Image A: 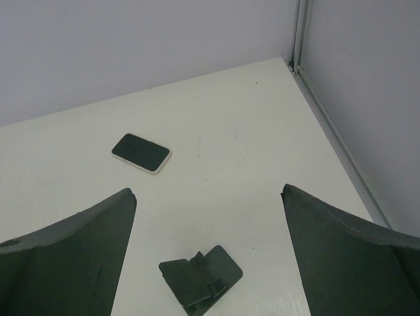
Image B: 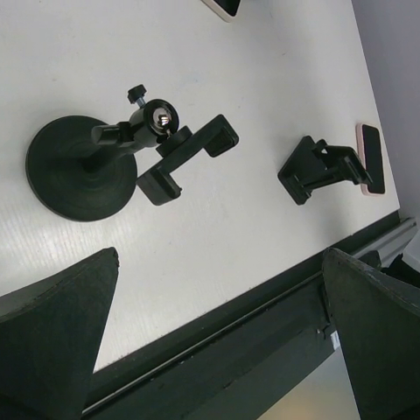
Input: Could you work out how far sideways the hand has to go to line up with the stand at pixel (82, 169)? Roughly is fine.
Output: Left 142 mm.
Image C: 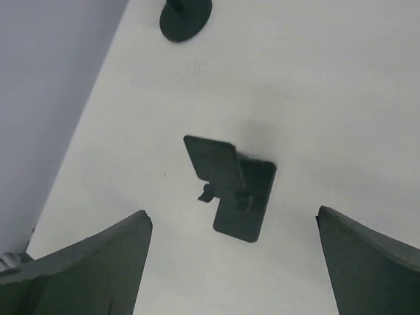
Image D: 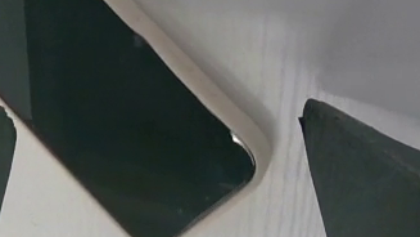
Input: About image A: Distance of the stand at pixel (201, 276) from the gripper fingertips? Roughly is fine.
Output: 281 mm.
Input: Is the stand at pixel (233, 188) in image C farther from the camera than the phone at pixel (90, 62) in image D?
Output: Yep.
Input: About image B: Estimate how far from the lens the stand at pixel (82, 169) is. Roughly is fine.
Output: 348 mm.
